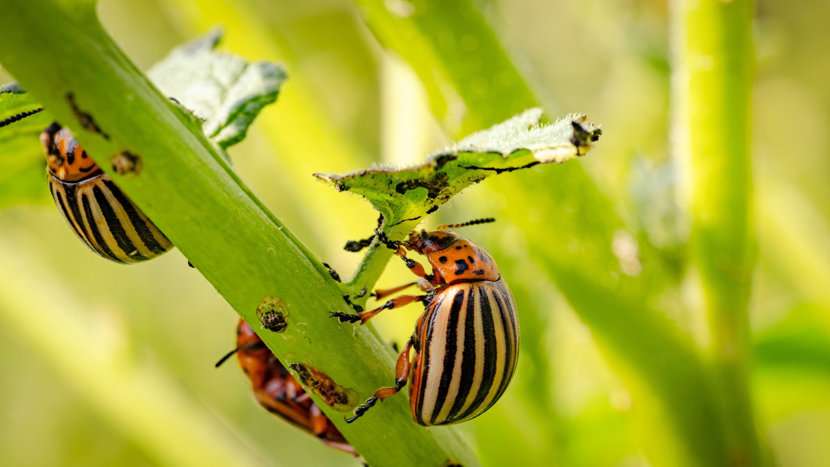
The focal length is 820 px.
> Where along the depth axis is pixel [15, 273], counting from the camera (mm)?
about 70 millimeters
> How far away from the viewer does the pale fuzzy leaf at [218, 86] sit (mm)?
about 43 millimeters
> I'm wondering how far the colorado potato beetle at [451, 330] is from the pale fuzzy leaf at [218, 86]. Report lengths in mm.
about 19 millimeters
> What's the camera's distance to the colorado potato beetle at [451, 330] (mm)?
about 48 millimeters
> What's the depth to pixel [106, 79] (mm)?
about 31 millimeters
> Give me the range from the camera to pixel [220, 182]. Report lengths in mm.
about 33 millimeters
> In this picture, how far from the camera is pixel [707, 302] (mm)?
about 50 millimeters
